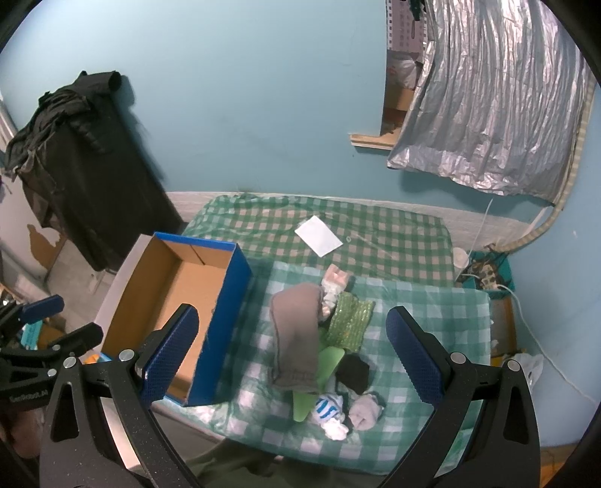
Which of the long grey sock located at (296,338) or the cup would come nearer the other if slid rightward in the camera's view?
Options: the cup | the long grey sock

the long grey sock

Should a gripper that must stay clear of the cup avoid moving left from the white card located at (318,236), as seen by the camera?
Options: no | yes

no

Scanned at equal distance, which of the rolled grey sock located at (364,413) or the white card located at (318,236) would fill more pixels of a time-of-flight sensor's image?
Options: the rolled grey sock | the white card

the white card

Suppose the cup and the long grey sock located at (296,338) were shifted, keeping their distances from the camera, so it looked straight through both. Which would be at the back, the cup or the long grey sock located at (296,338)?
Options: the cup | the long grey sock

the cup

